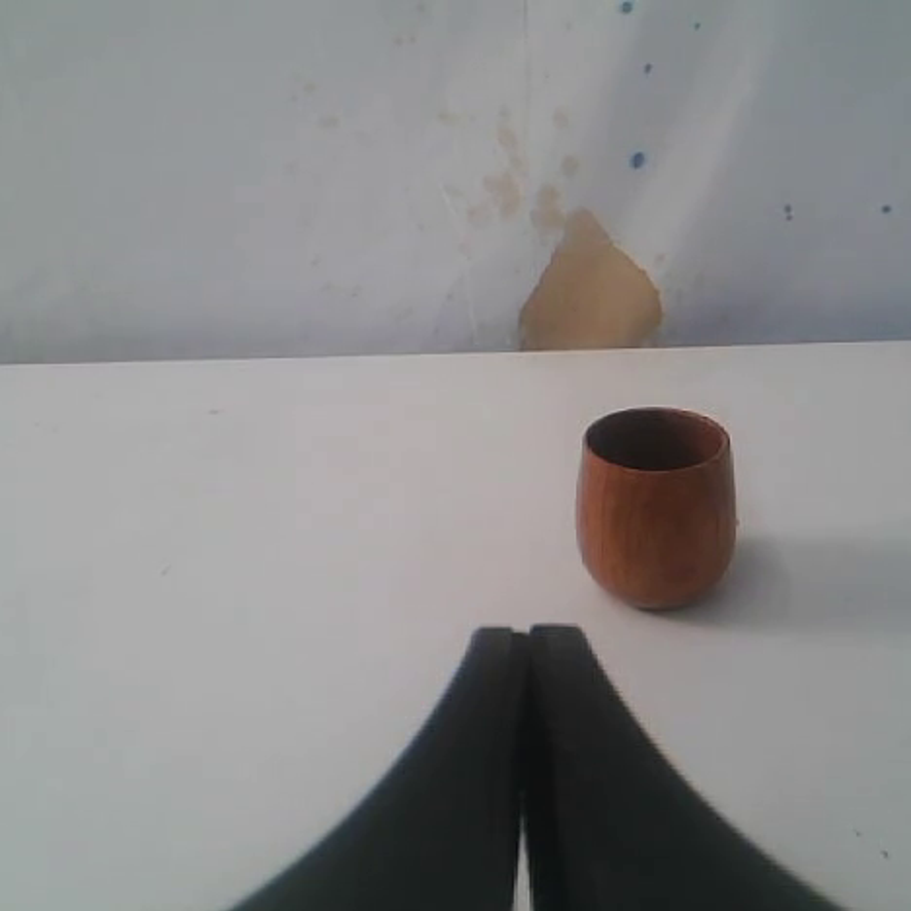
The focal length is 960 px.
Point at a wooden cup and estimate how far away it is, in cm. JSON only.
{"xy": [655, 507], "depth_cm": 40.7}
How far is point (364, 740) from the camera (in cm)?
37.6
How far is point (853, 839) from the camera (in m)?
0.33
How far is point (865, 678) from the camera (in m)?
0.39
